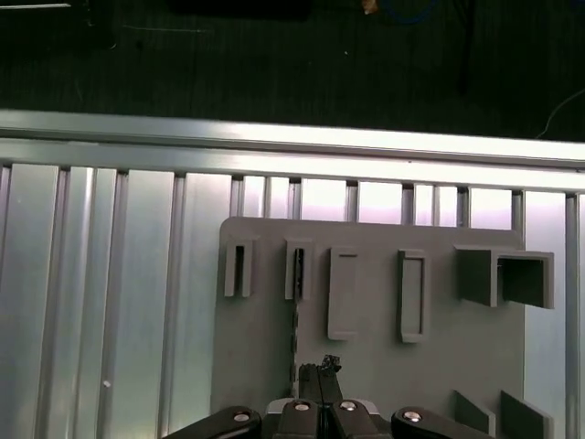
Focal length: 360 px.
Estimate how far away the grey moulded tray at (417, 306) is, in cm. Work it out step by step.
Real span: about 20.8 cm
Edge pixels: (216, 319), (523, 335)
Span in the image = sqrt((523 - 216)^2 + (335 - 319)^2) = 307 px
Depth = focal length * real span / span in the image = 360 * 20.8 / 307 = 24.4 cm
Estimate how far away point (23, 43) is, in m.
1.046
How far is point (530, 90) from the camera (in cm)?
110.4
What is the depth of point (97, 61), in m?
1.052
